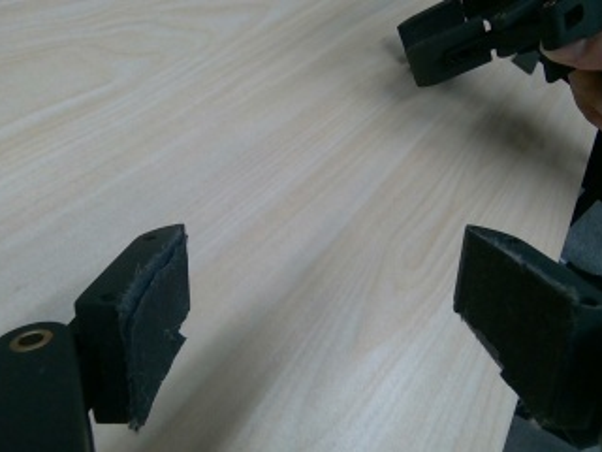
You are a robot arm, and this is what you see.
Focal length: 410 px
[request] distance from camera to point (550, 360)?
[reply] 2.8 inches
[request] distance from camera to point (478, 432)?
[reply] 6.4 inches
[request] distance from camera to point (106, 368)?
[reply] 2.7 inches
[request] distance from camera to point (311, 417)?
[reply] 5.6 inches
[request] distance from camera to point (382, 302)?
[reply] 7.0 inches
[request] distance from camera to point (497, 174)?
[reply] 10.2 inches
